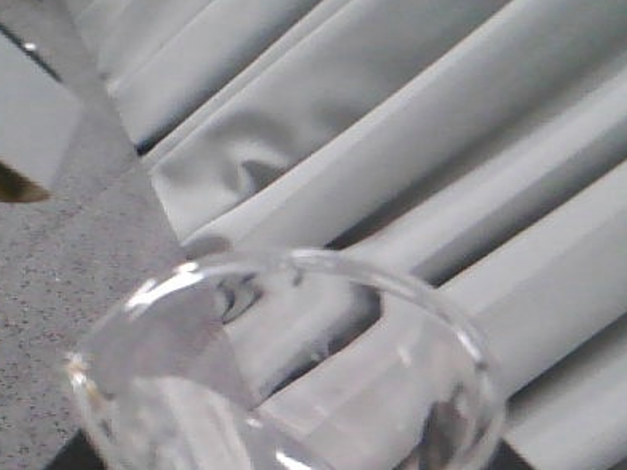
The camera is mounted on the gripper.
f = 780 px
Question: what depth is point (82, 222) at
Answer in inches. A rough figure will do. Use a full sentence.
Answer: The z-distance from the camera to point (82, 222) is 25 in.

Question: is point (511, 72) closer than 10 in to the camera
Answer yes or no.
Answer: no

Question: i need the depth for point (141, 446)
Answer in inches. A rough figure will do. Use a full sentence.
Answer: The distance between the camera and point (141, 446) comes out to 4 in.

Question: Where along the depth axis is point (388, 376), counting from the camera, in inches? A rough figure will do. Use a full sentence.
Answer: The camera is separated from point (388, 376) by 5 in.

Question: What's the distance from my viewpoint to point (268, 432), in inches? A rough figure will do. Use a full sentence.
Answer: Point (268, 432) is at a depth of 5 in.

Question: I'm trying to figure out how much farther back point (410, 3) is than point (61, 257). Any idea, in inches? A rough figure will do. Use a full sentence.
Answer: Point (410, 3) is farther from the camera than point (61, 257) by 5 in.

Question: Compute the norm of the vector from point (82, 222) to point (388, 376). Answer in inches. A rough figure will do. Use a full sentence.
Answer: Point (82, 222) and point (388, 376) sit about 22 in from each other.

